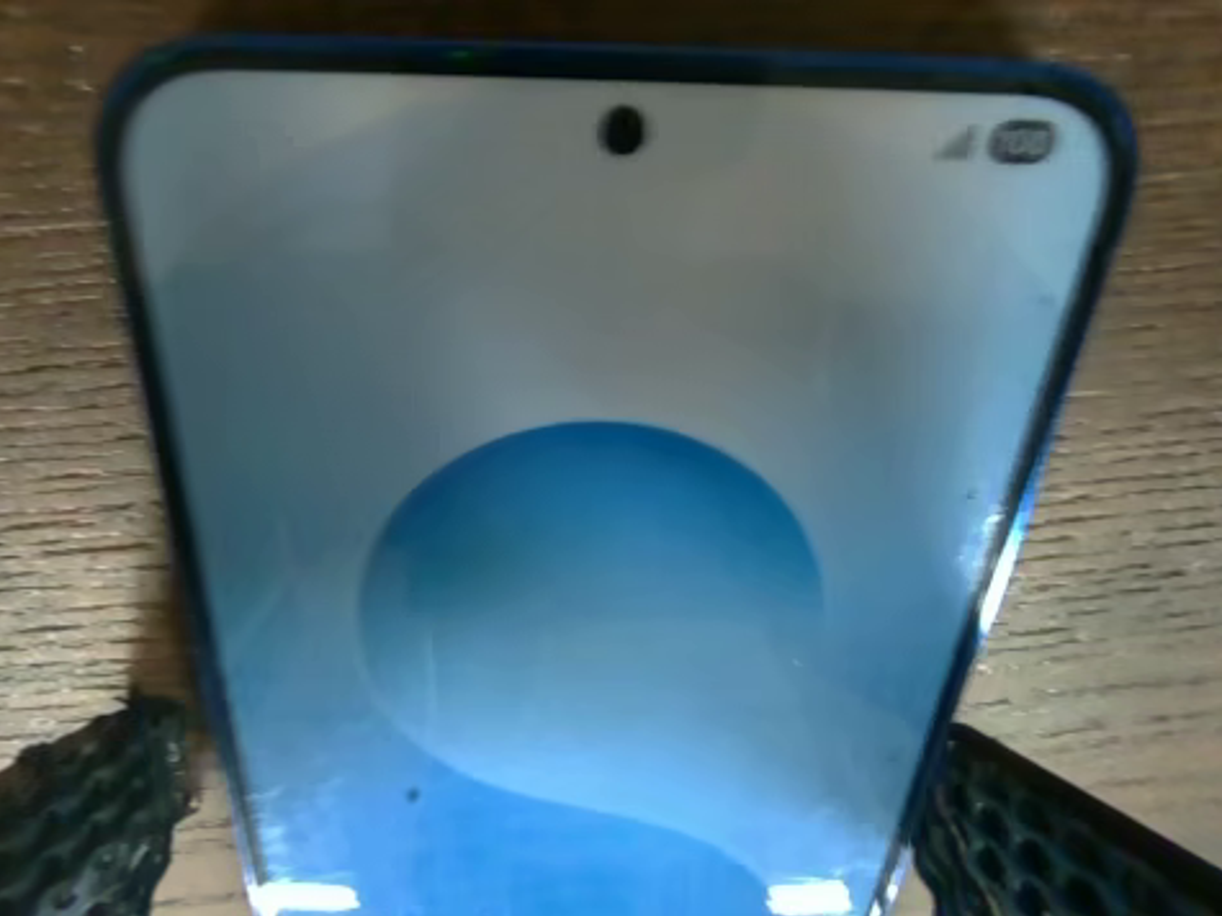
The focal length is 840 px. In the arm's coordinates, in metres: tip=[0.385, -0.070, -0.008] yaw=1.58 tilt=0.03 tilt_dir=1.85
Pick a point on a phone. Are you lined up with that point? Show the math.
Phone: at (611, 317)
Where the gripper would land: (548, 760)
Gap right in the picture ≈ 0.004 m
Gap up in the picture ≈ 0.054 m
Picture right, in the arm's axes = (cos(yaw), sin(yaw)) = (cos(1.58), sin(1.58)) = (-0.009, 1.000)
Picture up, in the arm's axes = (-sin(yaw), cos(yaw)) = (-1.000, -0.009)
Move = gap right × picture right + gap up × picture up = 0.004 × (-0.009, 1.000) + 0.054 × (-1.000, -0.009) = (-0.054, 0.004) m
New position = tip + move = (0.385, -0.070) + (-0.054, 0.004) = (0.331, -0.066) m
Length of the move = √((-0.054)² + 0.004²) = 0.054 m
Lined up (within 0.02 m)? 0.054 ≥ 0.02, so no
